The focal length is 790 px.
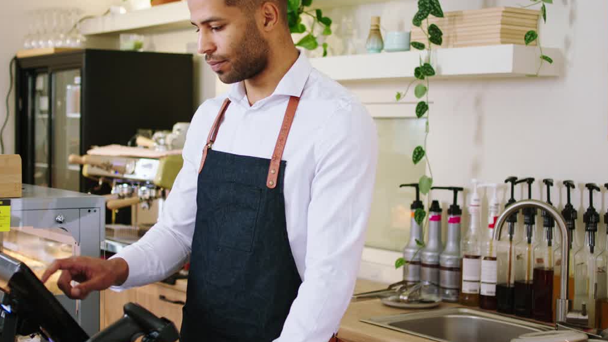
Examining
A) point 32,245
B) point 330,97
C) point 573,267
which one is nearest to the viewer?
point 330,97

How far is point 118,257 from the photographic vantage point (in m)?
1.84

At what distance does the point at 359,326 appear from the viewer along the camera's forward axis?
2559 millimetres

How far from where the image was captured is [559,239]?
280cm

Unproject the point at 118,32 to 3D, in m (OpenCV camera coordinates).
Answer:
(-1.27, -0.95, 5.34)

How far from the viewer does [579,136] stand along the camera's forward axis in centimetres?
276

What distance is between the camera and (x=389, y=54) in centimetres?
305

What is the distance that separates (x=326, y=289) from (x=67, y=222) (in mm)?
794

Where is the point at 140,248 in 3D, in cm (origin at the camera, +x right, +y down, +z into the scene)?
(-40, 19, 192)

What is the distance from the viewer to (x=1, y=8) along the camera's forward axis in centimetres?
519

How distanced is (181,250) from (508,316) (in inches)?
50.1

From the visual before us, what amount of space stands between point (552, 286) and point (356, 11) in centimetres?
149

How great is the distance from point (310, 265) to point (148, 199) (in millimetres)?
2331

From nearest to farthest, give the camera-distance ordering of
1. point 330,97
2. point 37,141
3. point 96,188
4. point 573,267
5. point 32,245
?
point 330,97 → point 32,245 → point 573,267 → point 96,188 → point 37,141

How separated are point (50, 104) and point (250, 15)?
11.4 ft

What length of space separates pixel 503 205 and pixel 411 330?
673mm

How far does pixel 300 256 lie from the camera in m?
1.78

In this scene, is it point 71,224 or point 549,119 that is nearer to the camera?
point 71,224

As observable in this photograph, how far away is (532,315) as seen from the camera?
107 inches

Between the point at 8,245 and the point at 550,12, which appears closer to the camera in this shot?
the point at 8,245

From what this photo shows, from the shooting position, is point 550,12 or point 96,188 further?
point 96,188

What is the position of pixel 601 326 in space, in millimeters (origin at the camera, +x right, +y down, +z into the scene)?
(943, 492, 2558)

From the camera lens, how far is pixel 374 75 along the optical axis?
3.09 m
